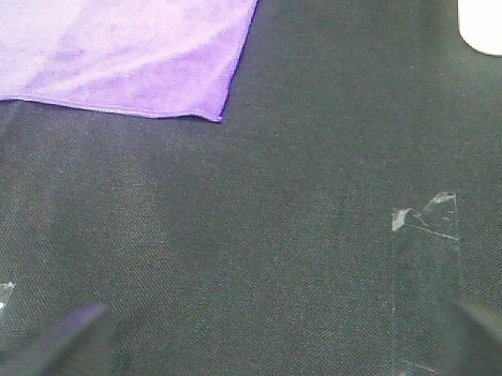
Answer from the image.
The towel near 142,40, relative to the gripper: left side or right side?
Left
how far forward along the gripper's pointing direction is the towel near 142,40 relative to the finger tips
41.7 cm
